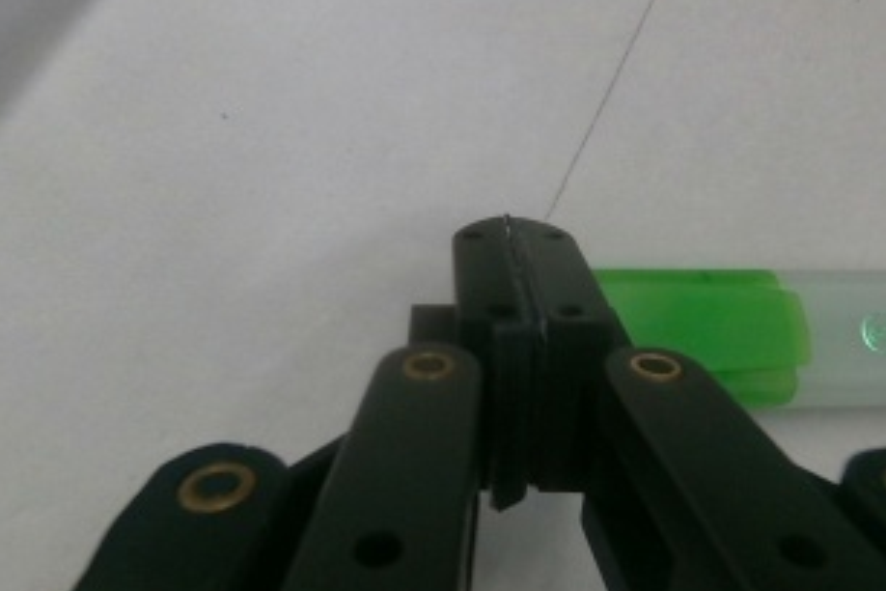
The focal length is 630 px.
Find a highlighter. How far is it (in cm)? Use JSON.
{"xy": [806, 340], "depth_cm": 10.9}
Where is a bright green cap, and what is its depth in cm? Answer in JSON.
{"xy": [716, 314], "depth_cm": 9.8}
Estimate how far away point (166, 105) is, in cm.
11.2
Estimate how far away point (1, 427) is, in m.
0.096
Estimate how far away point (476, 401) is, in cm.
7.4
